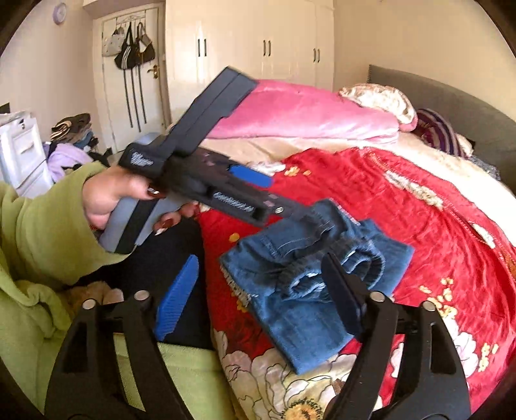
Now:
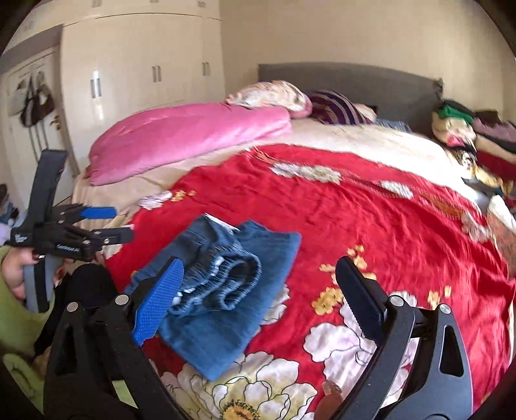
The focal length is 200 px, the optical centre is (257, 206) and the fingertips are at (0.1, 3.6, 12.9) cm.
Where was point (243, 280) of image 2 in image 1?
[362, 278]
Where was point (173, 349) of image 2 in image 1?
[268, 331]
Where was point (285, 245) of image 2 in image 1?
[401, 255]
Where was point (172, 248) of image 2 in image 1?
[291, 223]
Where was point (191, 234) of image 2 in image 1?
[316, 215]
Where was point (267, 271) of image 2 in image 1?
[383, 276]
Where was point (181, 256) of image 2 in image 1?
[302, 234]
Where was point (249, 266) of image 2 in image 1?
[370, 266]
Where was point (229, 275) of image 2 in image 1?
[354, 270]
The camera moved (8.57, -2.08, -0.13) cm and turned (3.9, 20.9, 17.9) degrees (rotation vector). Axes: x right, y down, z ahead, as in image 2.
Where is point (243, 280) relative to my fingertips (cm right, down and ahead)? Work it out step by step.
Same point in image 1: (362, 278)
Lens distortion: too large to triangulate
Depth by eye ~ 22.9 cm
Right of the camera ~ -1.8 cm
Down from the camera ~ 8.9 cm
From the fingertips = (right, down, depth) - fingertips = (-1.8, 8.9, 22.9) - (0.1, 3.6, 12.9) = (-1.9, 5.3, 10.0) cm
Between the fingers? no
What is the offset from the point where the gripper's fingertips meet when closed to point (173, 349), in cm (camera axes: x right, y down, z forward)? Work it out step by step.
Same point in image 1: (268, 331)
Lens distortion: too large to triangulate
Depth by eye ~ 16.9 cm
Right of the camera ~ -9.6 cm
Down from the camera ~ 16.2 cm
From the fingertips = (right, down, depth) - fingertips = (-9.6, 16.2, 16.9) - (0.1, 3.6, 12.9) = (-9.7, 12.6, 4.0) cm
Between the fingers? no
